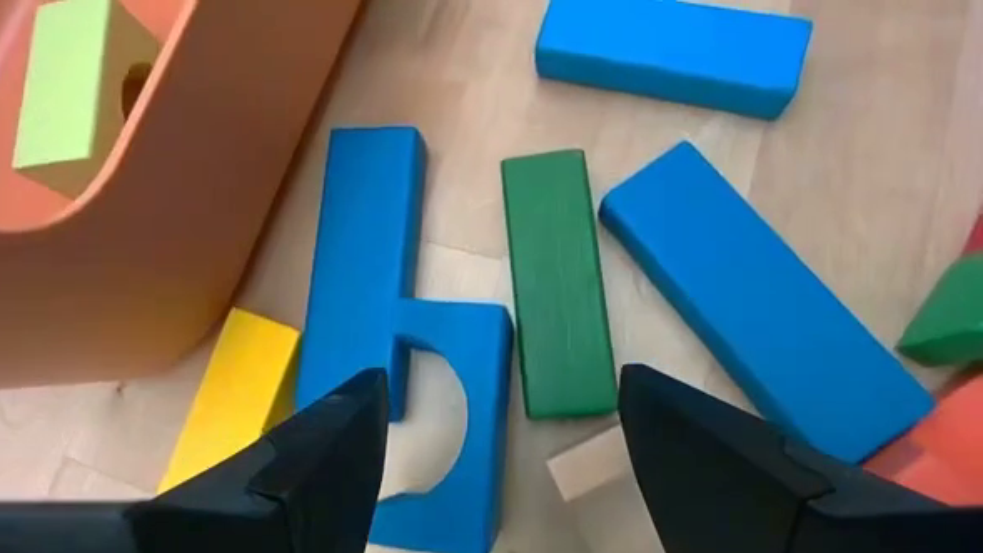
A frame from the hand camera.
- Suppose the yellow-green block at (94, 47) is slid to the right in the camera's view while the gripper stays still. Relative to the gripper, is the yellow-green block at (94, 47) moving away from it or toward it?
- Toward it
- Pulling a blind down over this picture from the top, which disappears first: the blue block at (821, 378) or the yellow-green block at (94, 47)?
- The yellow-green block
- If the gripper drifted off the yellow block at (242, 403) and ended up over the yellow-green block at (94, 47), which way did it drift, right or left?
- Left
- In the camera image, which one lacks the other on its left side: the yellow block at (242, 403) or the blue block at (821, 378)?
- The yellow block
